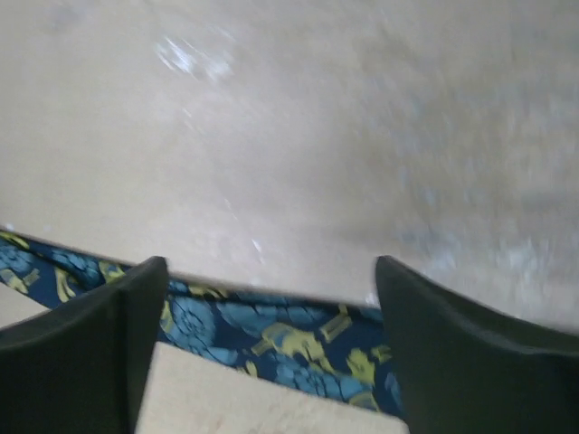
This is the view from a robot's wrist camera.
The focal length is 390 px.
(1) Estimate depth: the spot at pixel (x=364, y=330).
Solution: 0.197 m
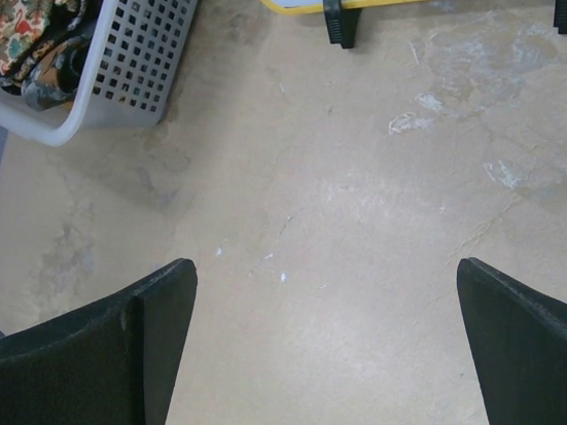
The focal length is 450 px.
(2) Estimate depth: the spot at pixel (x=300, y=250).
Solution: 0.353 m
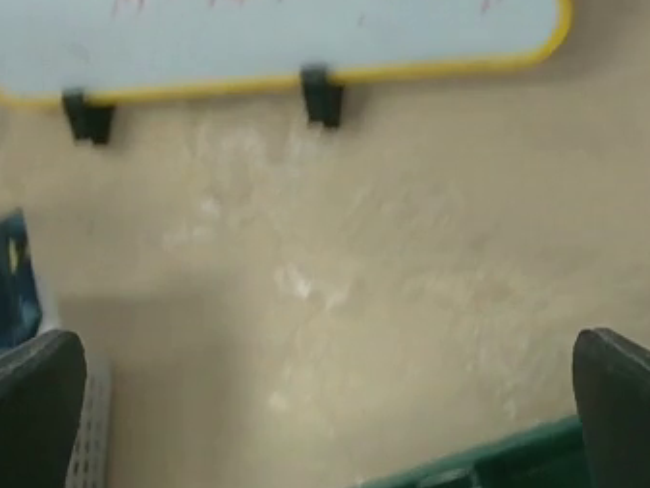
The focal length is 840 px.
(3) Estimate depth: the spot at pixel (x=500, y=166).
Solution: 0.426 m
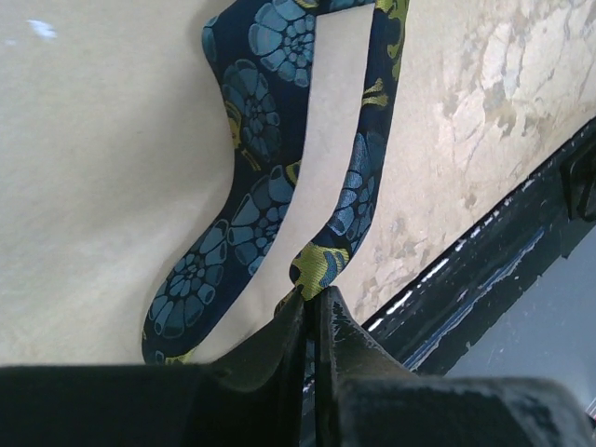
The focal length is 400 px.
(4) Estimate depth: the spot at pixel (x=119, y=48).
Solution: 0.163 m
